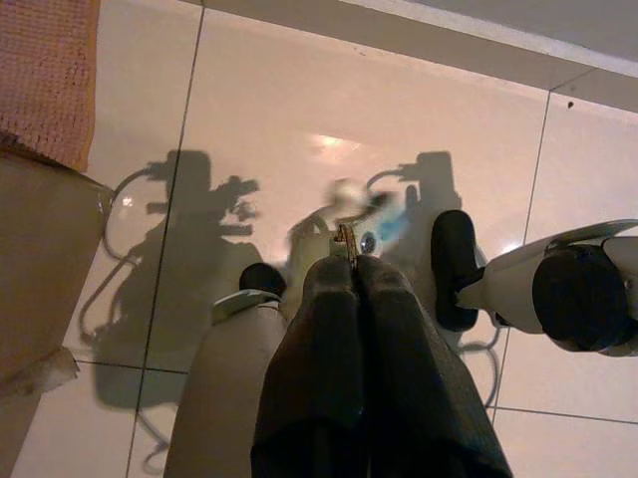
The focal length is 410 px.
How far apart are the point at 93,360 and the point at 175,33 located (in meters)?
0.504

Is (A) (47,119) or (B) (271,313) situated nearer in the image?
(B) (271,313)

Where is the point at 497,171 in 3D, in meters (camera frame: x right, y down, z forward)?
(0.295, -0.116, 0.674)

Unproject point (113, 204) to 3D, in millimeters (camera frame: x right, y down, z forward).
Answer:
(-308, -54, 593)

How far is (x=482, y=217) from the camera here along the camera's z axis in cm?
67.5

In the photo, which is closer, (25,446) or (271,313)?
(271,313)

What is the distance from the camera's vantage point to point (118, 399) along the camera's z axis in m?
0.613

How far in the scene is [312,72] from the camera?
617 millimetres

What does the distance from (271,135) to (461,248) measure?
343 millimetres

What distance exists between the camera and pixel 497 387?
697 millimetres

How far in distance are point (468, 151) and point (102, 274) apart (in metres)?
0.606

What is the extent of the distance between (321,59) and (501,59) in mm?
273

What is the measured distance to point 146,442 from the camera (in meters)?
0.623

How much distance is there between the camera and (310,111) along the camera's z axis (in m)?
0.621

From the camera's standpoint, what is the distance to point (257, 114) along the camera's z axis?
0.612 meters

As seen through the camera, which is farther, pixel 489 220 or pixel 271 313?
pixel 489 220

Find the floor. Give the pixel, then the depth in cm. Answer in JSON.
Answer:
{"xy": [298, 109], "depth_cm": 61.9}

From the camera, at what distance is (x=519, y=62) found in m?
0.603
